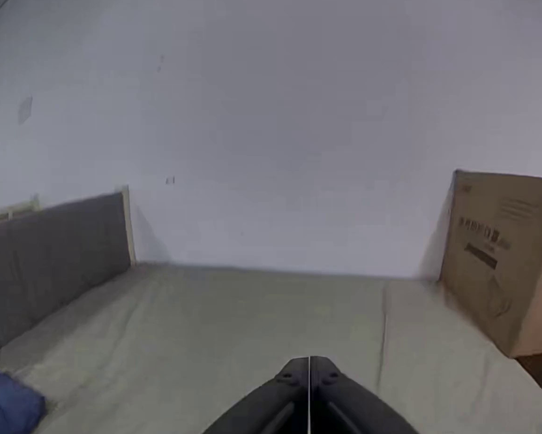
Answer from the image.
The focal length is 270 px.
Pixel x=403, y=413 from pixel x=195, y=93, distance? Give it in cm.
130.8
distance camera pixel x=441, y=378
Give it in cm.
43.7
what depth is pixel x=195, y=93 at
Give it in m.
1.093
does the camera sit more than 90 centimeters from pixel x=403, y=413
No
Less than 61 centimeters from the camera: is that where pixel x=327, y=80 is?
No
